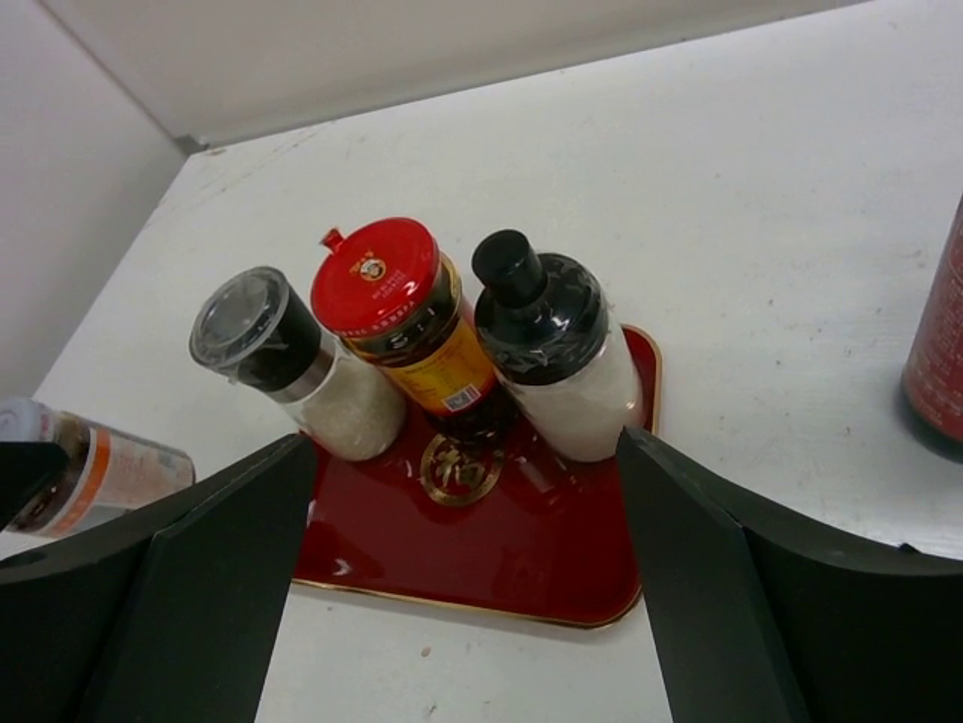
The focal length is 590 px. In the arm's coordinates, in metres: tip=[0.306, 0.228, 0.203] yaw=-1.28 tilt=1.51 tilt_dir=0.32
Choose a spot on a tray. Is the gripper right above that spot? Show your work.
Tray: at (513, 530)
Where the gripper would land: (622, 606)
Offset right in the image ≈ -0.054 m
Offset up in the image ≈ 0.047 m
Image right, in the arm's axes = (cos(yaw), sin(yaw)) = (cos(-1.28), sin(-1.28)) = (0.287, -0.958)
Image up, in the arm's axes = (-sin(yaw), cos(yaw)) = (0.958, 0.287)
Move = offset right × image right + offset up × image up = -0.054 × (0.287, -0.958) + 0.047 × (0.958, 0.287) = (0.030, 0.065) m
Target = tip + move = (0.306, 0.228) + (0.030, 0.065) = (0.336, 0.293) m
Length of the move = √(0.030² + 0.065²) = 0.072 m
Lined up (within 0.02 m)? 0.072 ≥ 0.02, so no
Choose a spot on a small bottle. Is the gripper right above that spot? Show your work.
Small bottle: at (552, 339)
Where the gripper would land: (622, 606)
Offset right in the image ≈ 0.007 m (measured parallel to the ground, though from here the point appears left of the landing spot)
Offset up in the image ≈ 0.080 m
Image right, in the arm's axes = (cos(yaw), sin(yaw)) = (cos(-1.28), sin(-1.28)) = (0.287, -0.958)
Image up, in the arm's axes = (-sin(yaw), cos(yaw)) = (0.958, 0.287)
Move = offset right × image right + offset up × image up = 0.007 × (0.287, -0.958) + 0.080 × (0.958, 0.287) = (0.079, 0.016) m
Target = tip + move = (0.306, 0.228) + (0.079, 0.016) = (0.385, 0.244) m
Length of the move = √(0.079² + 0.016²) = 0.081 m
Lined up (within 0.02 m)? 0.081 ≥ 0.02, so no
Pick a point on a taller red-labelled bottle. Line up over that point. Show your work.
Taller red-labelled bottle: at (385, 292)
Where the gripper would land: (622, 606)
Offset right in the image ≈ -0.057 m
Offset up in the image ≈ 0.108 m
Image right, in the arm's axes = (cos(yaw), sin(yaw)) = (cos(-1.28), sin(-1.28)) = (0.287, -0.958)
Image up, in the arm's axes = (-sin(yaw), cos(yaw)) = (0.958, 0.287)
Move = offset right × image right + offset up × image up = -0.057 × (0.287, -0.958) + 0.108 × (0.958, 0.287) = (0.087, 0.086) m
Target = tip + move = (0.306, 0.228) + (0.087, 0.086) = (0.393, 0.314) m
Length of the move = √(0.087² + 0.086²) = 0.122 m
Lined up before the move (within 0.02 m)? 0.122 ≥ 0.02, so no
